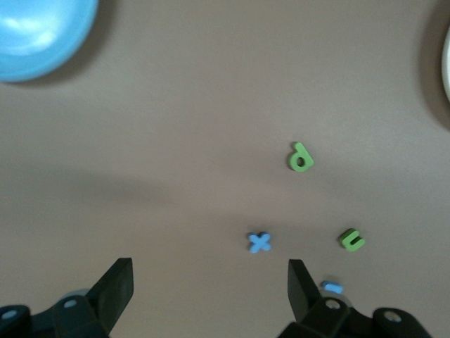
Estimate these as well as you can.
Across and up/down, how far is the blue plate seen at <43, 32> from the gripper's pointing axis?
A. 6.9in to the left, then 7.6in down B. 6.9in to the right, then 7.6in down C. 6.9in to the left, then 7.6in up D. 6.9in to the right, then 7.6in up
C

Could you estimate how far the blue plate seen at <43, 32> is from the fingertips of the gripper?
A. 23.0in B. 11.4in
B

